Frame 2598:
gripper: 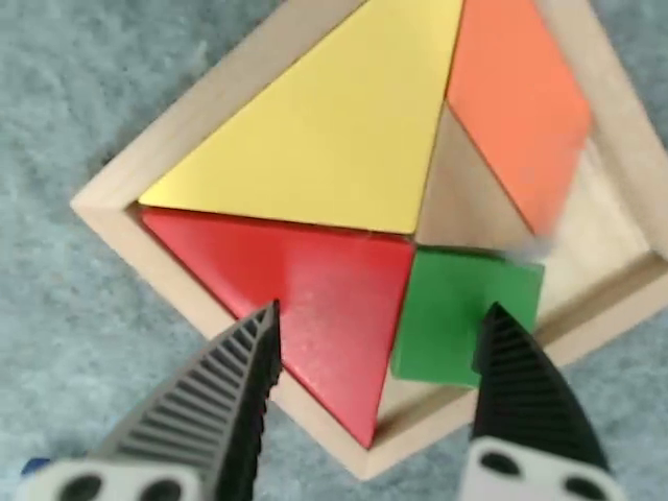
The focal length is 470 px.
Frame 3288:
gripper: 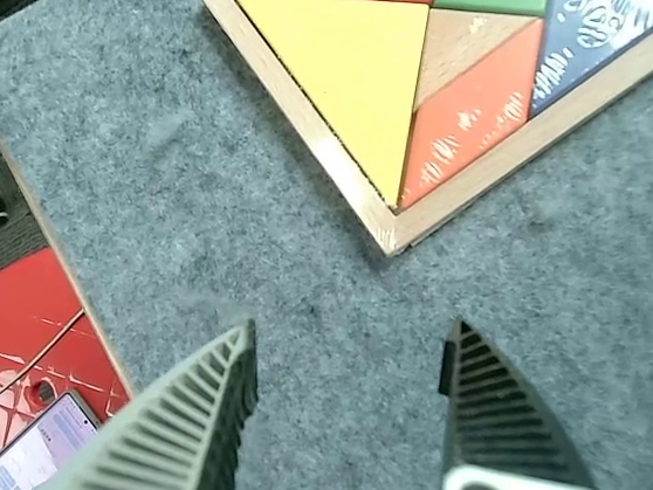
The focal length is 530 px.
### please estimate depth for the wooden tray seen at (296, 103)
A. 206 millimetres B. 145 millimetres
A

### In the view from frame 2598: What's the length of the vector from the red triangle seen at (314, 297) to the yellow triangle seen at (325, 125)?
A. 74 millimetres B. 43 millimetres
B

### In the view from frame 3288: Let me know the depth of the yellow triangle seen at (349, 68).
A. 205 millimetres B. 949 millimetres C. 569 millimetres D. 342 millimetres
A

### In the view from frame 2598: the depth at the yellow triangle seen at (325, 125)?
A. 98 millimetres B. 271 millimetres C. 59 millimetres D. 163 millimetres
A

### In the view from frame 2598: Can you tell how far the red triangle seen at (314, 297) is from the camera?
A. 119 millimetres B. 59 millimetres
A

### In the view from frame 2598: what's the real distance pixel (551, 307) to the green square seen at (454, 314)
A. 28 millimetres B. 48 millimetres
A

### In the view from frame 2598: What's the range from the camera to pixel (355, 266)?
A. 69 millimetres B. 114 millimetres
B

